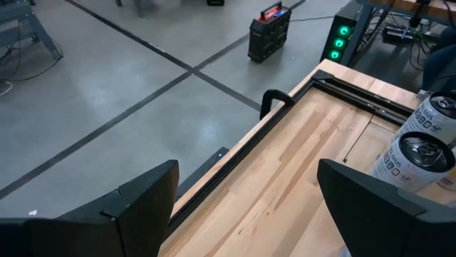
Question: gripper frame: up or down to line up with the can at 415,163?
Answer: down

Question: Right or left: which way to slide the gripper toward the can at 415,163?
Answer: right

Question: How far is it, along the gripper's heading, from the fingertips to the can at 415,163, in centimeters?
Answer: about 12.0 cm

